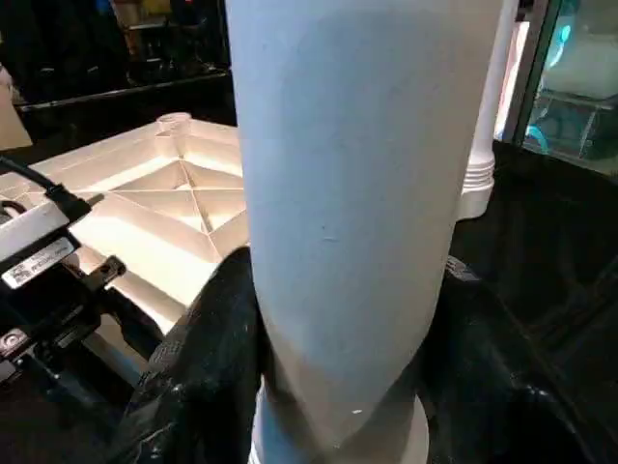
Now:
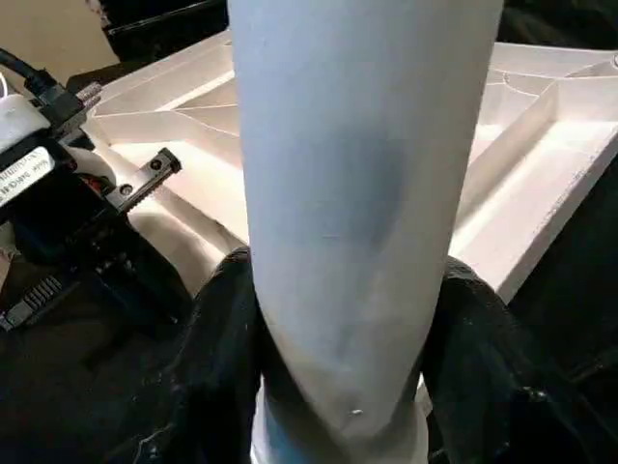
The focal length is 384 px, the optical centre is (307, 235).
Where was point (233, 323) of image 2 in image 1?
on the gripper
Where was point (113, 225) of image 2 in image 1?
[71, 290]
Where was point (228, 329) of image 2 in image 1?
on the gripper
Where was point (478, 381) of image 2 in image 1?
on the gripper
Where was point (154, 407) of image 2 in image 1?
on the gripper
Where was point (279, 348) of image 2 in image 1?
on the gripper
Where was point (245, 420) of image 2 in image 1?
on the gripper
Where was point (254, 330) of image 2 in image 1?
on the gripper
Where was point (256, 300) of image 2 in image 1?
on the gripper
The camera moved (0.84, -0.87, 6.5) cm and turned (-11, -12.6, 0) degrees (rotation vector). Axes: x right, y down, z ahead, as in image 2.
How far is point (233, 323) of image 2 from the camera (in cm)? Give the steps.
Same point in image 1: it moves with the camera, so can't triangulate
Depth ≈ 6.3 cm
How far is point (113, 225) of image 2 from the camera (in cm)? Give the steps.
Same point in image 1: (71, 290)
Lens distortion: small
With the camera's turn undone = (71, 290) rotated by (11, 12.6, 0) degrees = (176, 214)
Shift in x = 176 − 113 = 63 px
Pixels from centre = 176 − 307 = -131 px
Depth = (focal length × move right − pixels from centre × move ahead) ÷ shift = (384 × 0.84 − (-131) × 6.5) ÷ 63 = (322.56 − (-851.5)) ÷ 63 = 1174.06 ÷ 63 = 18.6 cm
